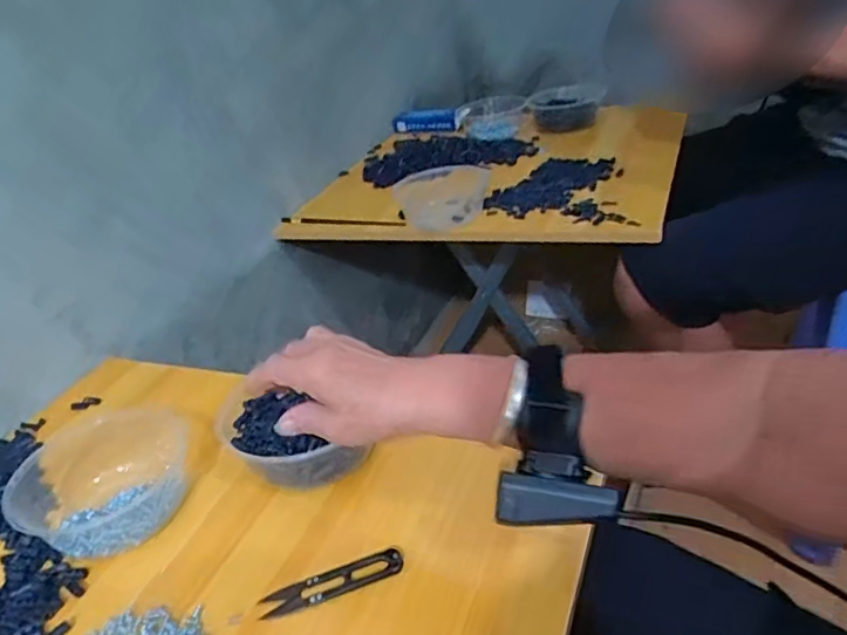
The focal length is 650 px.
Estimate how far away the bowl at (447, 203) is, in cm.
96.9
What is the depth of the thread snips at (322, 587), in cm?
44.9
